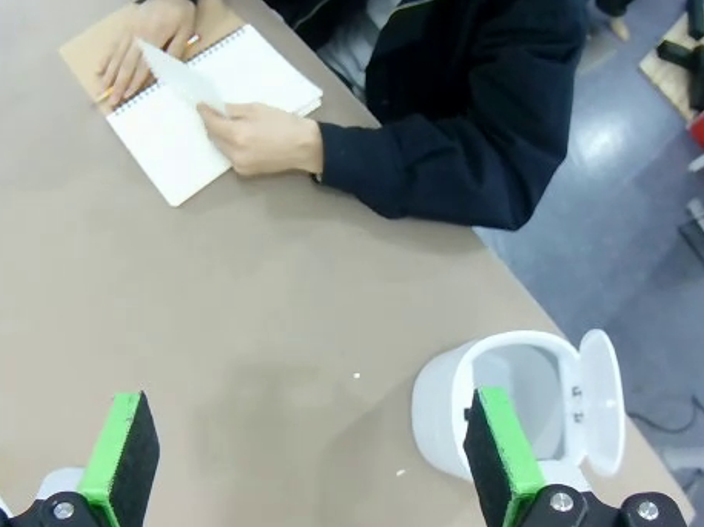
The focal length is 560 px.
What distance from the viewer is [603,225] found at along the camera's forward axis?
1.678 m

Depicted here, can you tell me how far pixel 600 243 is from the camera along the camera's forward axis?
1.660 metres

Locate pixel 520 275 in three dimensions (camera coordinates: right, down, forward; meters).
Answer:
(0.493, 0.035, 1.589)

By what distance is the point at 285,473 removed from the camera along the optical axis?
1.728 feet

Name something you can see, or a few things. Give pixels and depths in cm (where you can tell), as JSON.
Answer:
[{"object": "bin", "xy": [520, 401]}, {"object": "notebook", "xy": [183, 135], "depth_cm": 60.2}, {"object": "sheet", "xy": [174, 72], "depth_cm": 58.1}]

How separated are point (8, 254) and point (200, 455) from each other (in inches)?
12.03

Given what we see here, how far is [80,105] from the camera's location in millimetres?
594

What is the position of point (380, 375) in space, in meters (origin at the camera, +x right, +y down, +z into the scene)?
(0.029, 0.115, 0.566)

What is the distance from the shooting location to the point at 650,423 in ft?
5.029

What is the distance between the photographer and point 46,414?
19.82 inches

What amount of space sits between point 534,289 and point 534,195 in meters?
1.062

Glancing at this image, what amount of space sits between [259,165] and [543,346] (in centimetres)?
32.6

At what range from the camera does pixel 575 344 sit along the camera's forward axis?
155.7 centimetres

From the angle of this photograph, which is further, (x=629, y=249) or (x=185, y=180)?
(x=629, y=249)

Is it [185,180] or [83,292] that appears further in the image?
[185,180]

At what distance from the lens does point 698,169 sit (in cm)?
180.8

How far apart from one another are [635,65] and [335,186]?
1.883 m

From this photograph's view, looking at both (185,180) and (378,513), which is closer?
(378,513)
